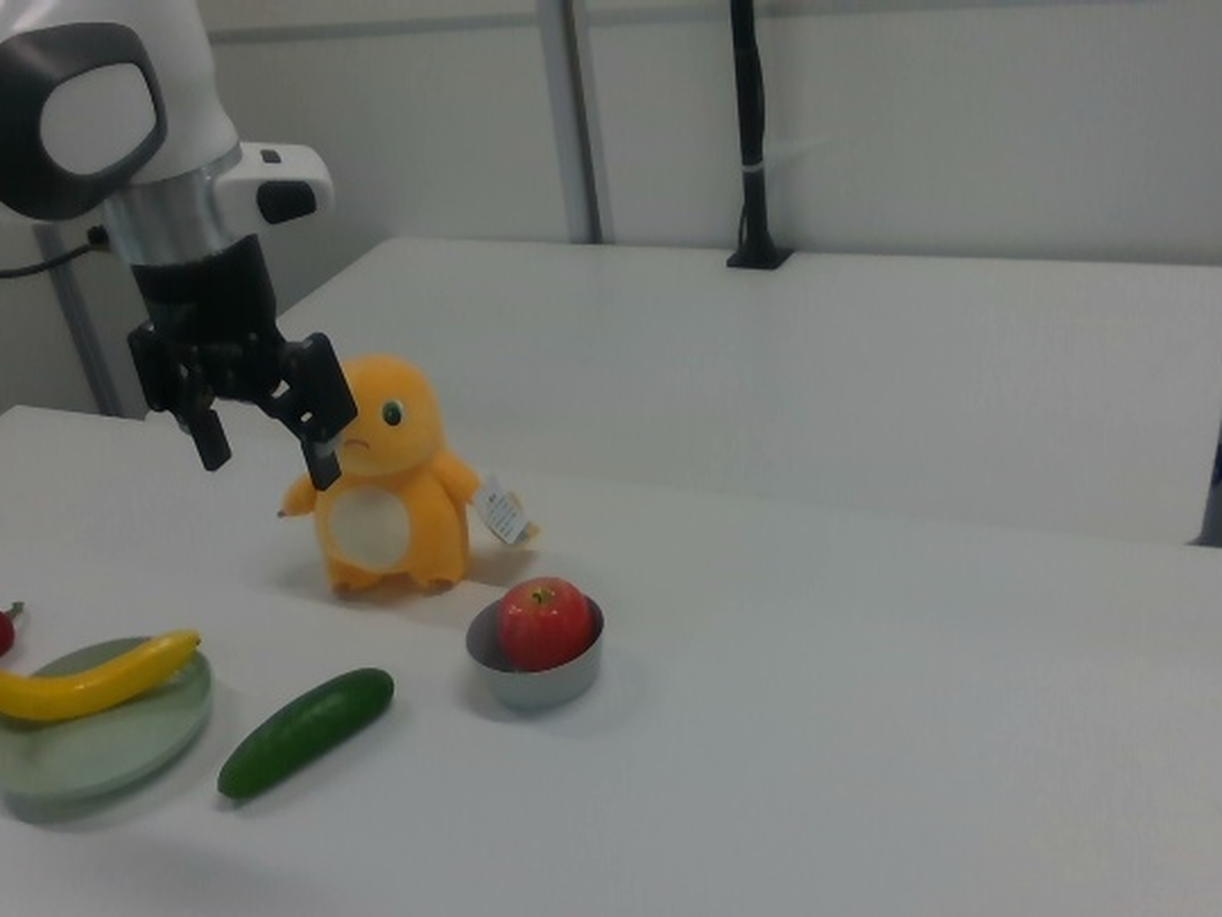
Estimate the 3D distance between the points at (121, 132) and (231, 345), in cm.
17.2
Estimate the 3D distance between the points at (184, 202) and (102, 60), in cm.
10.0
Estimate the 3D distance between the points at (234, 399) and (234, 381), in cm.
2.6
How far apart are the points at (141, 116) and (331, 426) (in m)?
0.214
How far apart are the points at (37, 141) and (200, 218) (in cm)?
12.3
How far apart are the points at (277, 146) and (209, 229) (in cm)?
7.9
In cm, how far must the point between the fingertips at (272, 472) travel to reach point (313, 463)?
5.5
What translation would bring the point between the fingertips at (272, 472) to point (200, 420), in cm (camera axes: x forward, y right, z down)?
-0.3, -4.7, -3.4
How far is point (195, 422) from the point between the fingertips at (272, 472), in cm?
5.9
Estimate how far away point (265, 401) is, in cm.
83.6
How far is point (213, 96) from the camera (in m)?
0.756
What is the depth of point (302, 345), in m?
0.814
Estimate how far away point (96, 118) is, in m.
0.667
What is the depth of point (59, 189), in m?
0.665
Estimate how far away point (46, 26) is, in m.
0.657
